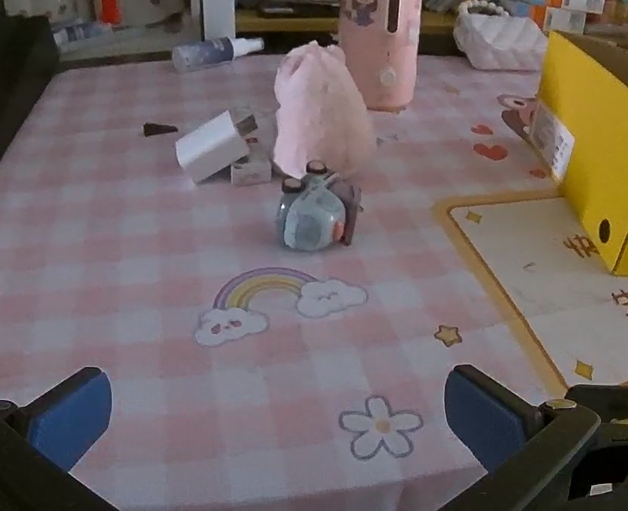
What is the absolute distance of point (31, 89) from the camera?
1.842ft

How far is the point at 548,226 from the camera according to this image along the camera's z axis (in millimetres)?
414

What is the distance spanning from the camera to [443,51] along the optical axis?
765 millimetres

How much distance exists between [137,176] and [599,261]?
0.37 m

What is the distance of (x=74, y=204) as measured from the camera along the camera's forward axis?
1.331 feet

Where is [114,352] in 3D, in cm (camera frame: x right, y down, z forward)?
(-10.9, 5.4, 29.4)

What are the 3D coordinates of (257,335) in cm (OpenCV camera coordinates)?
(-3.2, 4.5, 31.2)

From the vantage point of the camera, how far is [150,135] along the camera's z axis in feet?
1.65

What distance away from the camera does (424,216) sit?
0.42 meters

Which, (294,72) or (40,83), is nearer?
(294,72)

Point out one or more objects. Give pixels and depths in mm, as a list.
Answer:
- little grey-blue toy (314, 218): 352 mm
- white charger (212, 149): 419 mm
- pink cylinder (379, 27): 515 mm
- pink checked tablecloth (127, 261): 357 mm
- pink plush (322, 114): 403 mm

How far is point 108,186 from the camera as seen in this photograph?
16.90 inches

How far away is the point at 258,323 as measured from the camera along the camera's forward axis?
0.32m

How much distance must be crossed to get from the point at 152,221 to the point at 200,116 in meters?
0.18

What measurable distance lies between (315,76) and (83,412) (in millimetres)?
336

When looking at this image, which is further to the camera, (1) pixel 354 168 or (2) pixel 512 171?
(2) pixel 512 171

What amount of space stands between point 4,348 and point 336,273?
0.21 metres
